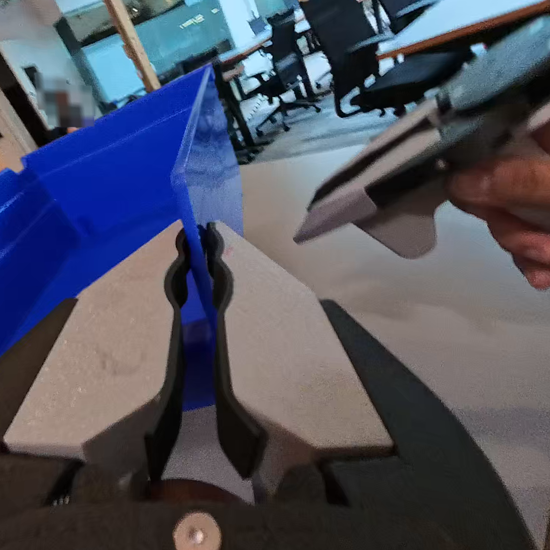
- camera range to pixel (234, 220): 23.2 cm
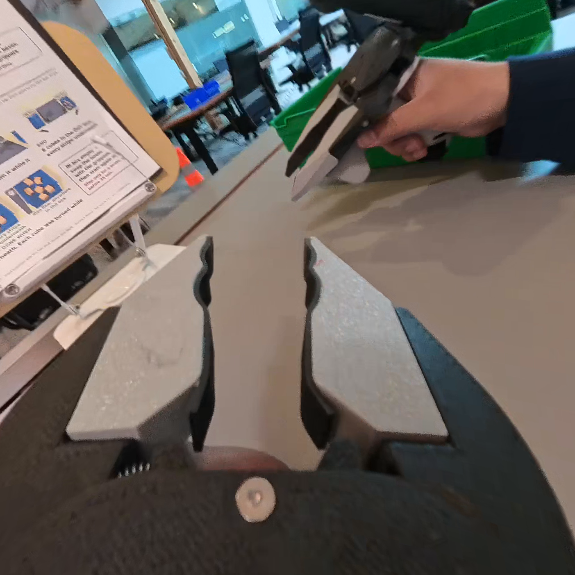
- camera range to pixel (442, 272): 27.7 cm
